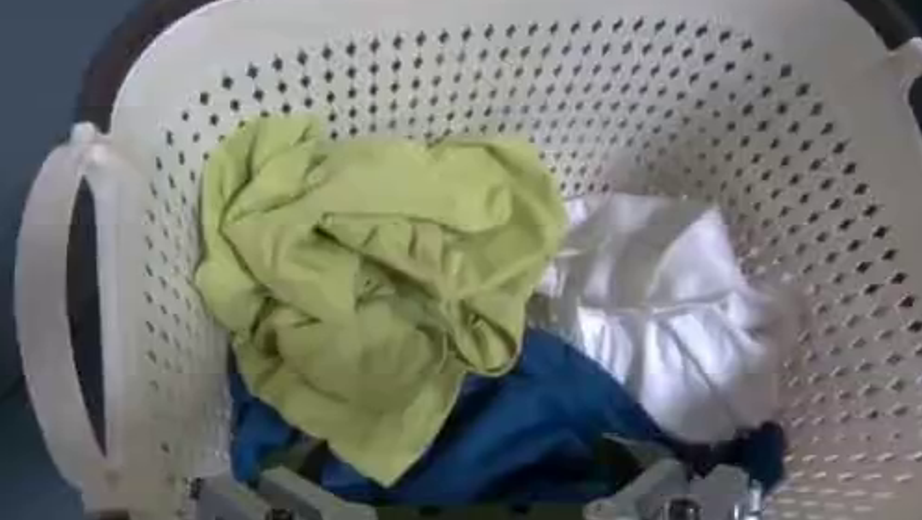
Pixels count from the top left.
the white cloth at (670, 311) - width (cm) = 9.8
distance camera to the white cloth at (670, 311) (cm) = 34.1
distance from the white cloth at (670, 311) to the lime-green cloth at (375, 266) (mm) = 165
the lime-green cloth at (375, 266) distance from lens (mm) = 322
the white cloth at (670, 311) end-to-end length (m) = 0.157
